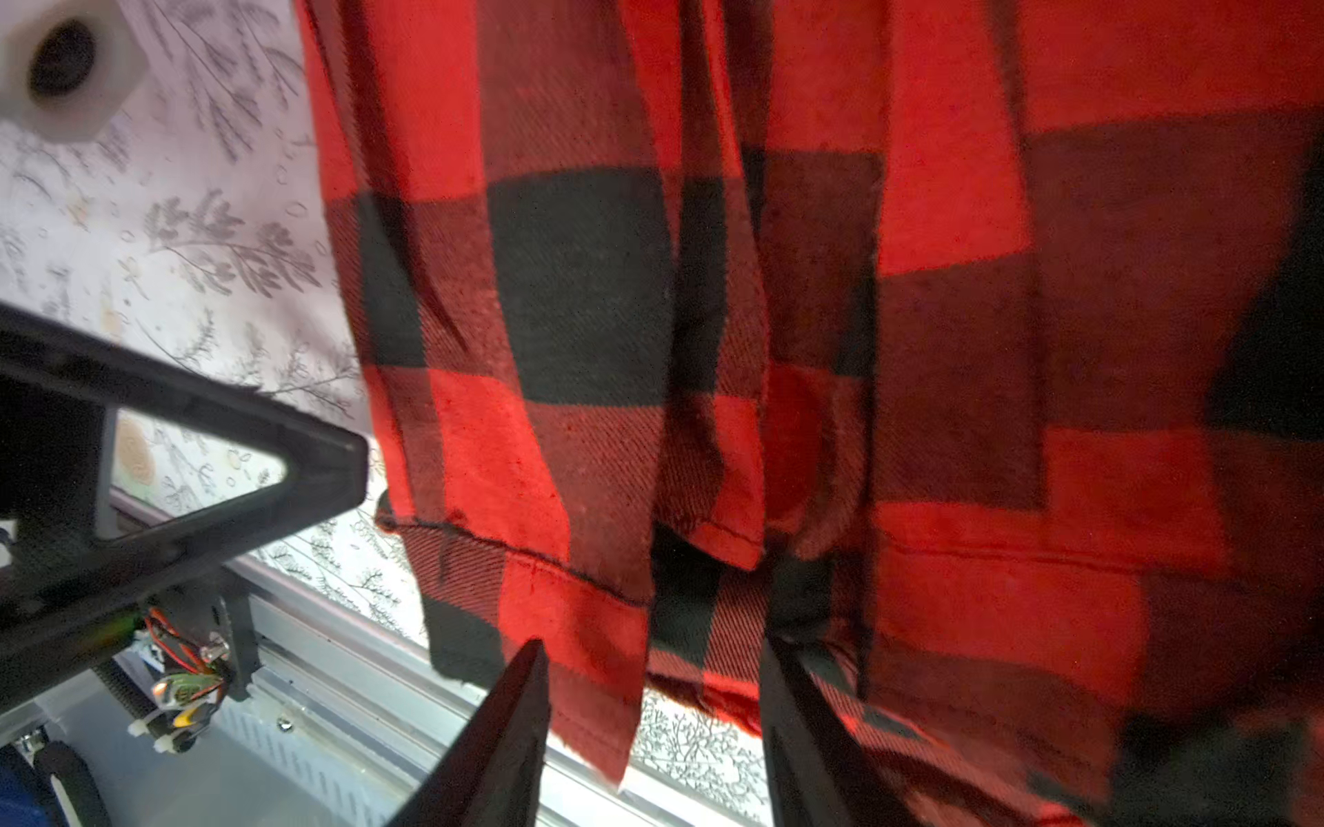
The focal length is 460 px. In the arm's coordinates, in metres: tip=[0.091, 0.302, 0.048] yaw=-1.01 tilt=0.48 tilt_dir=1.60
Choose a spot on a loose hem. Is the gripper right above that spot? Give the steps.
Loose hem: pixel (738, 541)
Spot straight below the gripper: (651, 667)
Offset right in the picture ≈ 0.013 m
Offset up in the picture ≈ 0.023 m
Picture right, in the arm's axes = (cos(yaw), sin(yaw)) = (cos(-1.01), sin(-1.01)) = (0.532, -0.847)
Picture up, in the arm's axes = (-sin(yaw), cos(yaw)) = (0.847, 0.532)
Move = offset right · picture right + offset up · picture up = 0.013 · (0.532, -0.847) + 0.023 · (0.847, 0.532) = (0.026, 0.001) m
New position = tip + move = (0.091, 0.302) + (0.026, 0.001) = (0.117, 0.303) m
Length of the move = √(0.026² + 0.001²) = 0.026 m
Lined up (within 0.02 m)? 0.026 ≥ 0.02, so no
